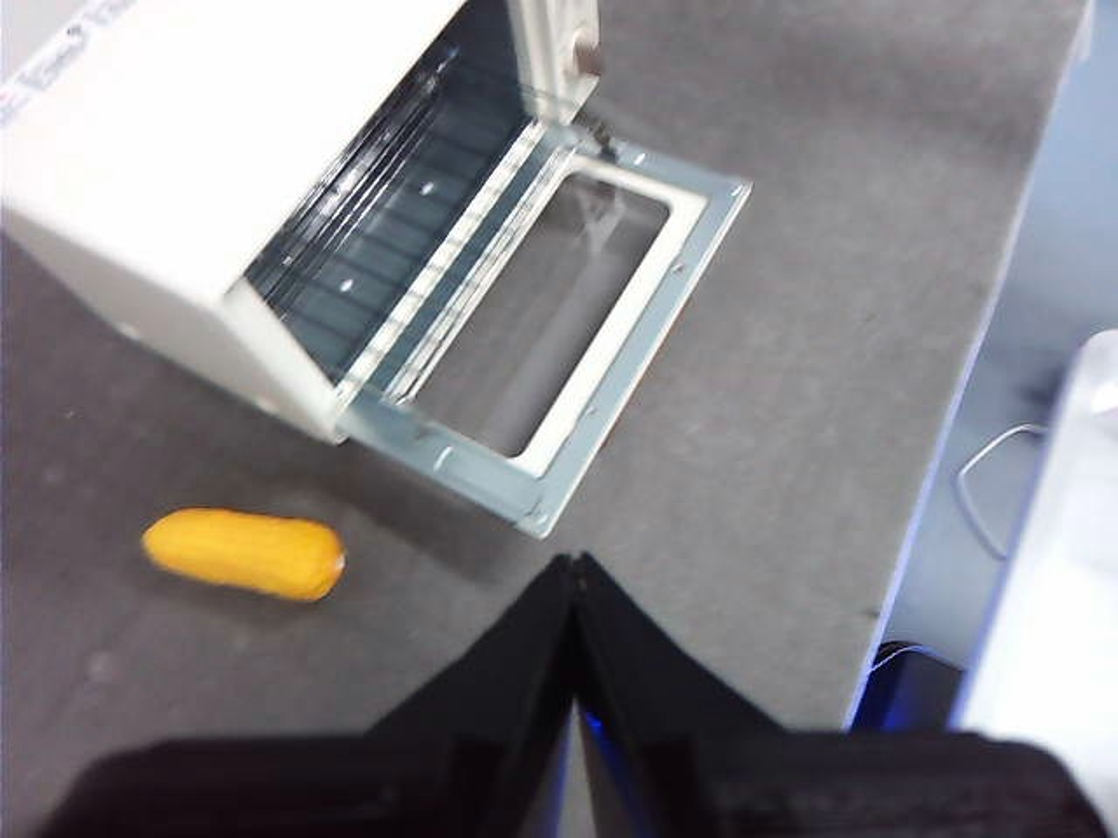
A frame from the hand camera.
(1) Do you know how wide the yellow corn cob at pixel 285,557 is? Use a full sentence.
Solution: The yellow corn cob at pixel 285,557 is approximately 4.5 centimetres in width.
